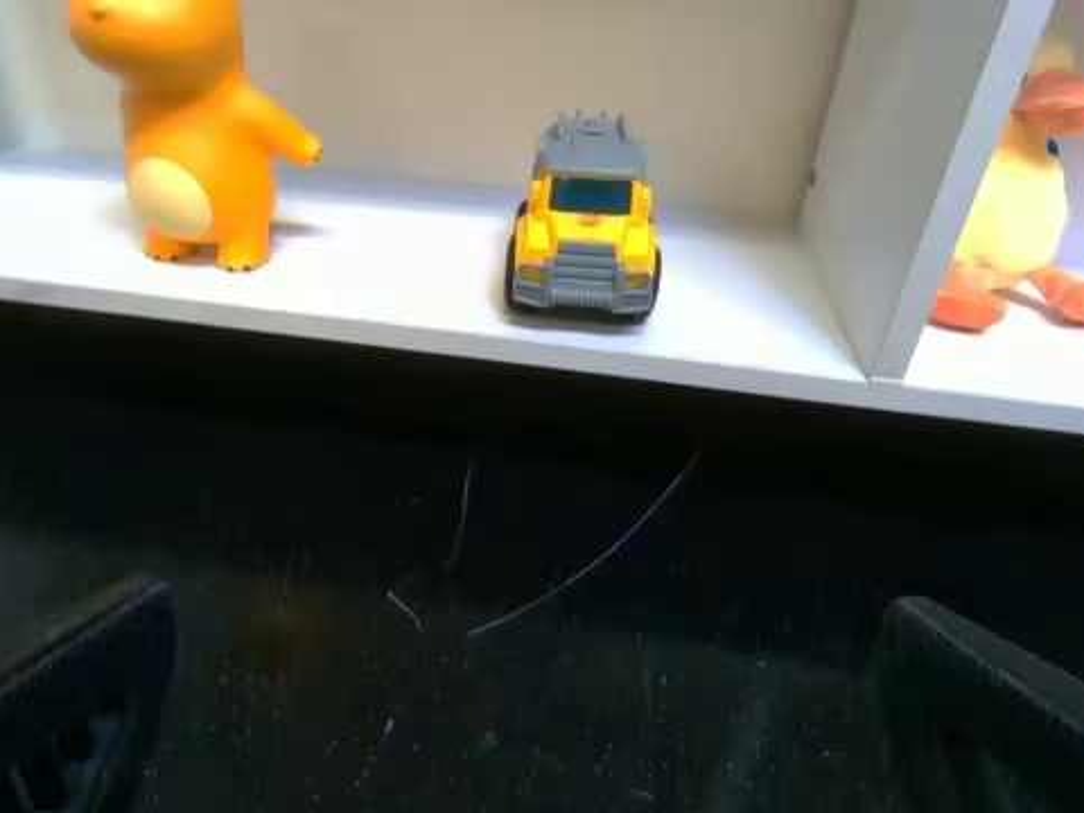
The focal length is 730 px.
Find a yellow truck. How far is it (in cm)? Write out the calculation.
Pixel: (586, 215)
Edge pixels: (520, 207), (653, 221)
Apparent size = sqrt((653 - 520)^2 + (221 - 207)^2) = 134 px
Real size ≈ 5.4 cm
Depth = focal length * real size / apparent size = 730 * 5.4 / 134 = 29.4 cm
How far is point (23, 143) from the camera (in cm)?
51.5
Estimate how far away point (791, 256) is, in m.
0.388
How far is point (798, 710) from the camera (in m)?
0.261
